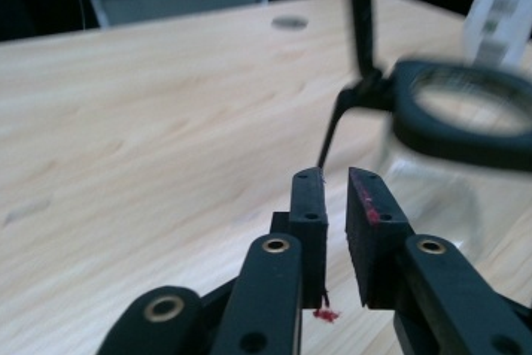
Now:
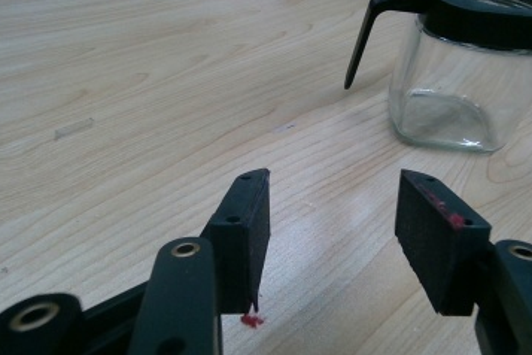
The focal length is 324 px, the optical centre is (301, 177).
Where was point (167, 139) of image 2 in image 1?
[121, 227]
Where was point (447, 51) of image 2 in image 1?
[416, 163]
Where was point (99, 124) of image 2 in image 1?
[56, 205]
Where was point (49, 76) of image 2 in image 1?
[23, 143]
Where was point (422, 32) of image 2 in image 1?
[390, 137]
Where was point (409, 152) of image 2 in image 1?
hidden
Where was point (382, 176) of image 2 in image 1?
[344, 288]
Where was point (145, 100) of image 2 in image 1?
[110, 176]
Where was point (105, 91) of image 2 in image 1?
[73, 163]
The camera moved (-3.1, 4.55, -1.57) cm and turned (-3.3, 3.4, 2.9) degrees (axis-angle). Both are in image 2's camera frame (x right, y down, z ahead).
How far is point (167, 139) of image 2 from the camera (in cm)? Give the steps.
Same point in image 1: (121, 227)
Lens distortion: small
Corrected for the turn = (121, 227) rotated by (3.3, -3.4, -2.9) degrees = (99, 219)
Shift in y = 219 - 139 = 80 px
Pixels from centre = 219 - 177 = 42 px
Depth = (focal length × move down - pixels from centre × move ahead) / shift = (324 × 4.55 - 42 × (-1.57)) / 80 = (1474.2 - (-65.94)) / 80 = 1540.14 / 80 = 19.3 cm
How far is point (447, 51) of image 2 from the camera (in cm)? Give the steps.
Same point in image 1: (416, 163)
Lens distortion: small
Corrected for the turn = (416, 163) rotated by (3.3, -3.4, -2.9) degrees = (394, 139)
Shift in y = 139 - 51 = 88 px
Pixels from centre = 139 - 177 = -38 px
Depth = (focal length × move down - pixels from centre × move ahead) / shift = (324 × 4.55 - (-38) × (-1.57)) / 88 = (1474.2 - 59.66) / 88 = 1414.54 / 88 = 16.1 cm
